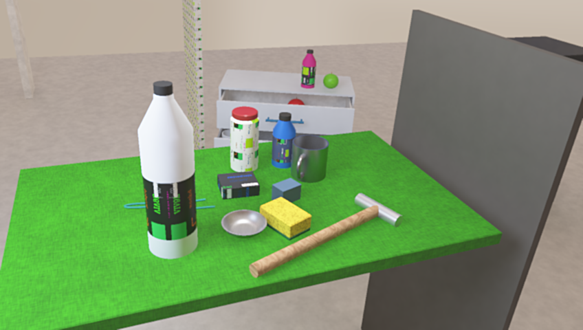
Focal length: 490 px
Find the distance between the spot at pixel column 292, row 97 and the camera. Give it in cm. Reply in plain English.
Seen from the camera, the spot at pixel column 292, row 97 lies at a depth of 233.7 centimetres.
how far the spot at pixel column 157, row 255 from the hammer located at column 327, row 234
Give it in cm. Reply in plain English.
The Euclidean distance from the spot at pixel column 157, row 255 to the hammer located at column 327, row 234 measures 31.4 centimetres.
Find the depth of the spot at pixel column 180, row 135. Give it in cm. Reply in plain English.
The distance from the camera to the spot at pixel column 180, row 135 comes out to 78.2 centimetres.
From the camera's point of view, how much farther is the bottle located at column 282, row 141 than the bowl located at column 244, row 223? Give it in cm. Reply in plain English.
The bottle located at column 282, row 141 is more remote from the camera than the bowl located at column 244, row 223 by 19.5 centimetres.
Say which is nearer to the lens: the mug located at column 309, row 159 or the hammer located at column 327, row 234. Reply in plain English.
Of the hammer located at column 327, row 234 and the mug located at column 309, row 159, the one nearer the lens is the hammer.
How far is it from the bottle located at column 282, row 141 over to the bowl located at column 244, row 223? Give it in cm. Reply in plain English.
distance from the bottle located at column 282, row 141 to the bowl located at column 244, row 223 is roughly 27.2 centimetres
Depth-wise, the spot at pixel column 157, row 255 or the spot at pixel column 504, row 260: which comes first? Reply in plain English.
Between the spot at pixel column 157, row 255 and the spot at pixel column 504, row 260, the one more in the foreground is the spot at pixel column 157, row 255.
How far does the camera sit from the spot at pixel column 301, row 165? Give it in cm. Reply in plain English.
From the viewpoint of this photo, the spot at pixel column 301, row 165 is 113.5 centimetres away.
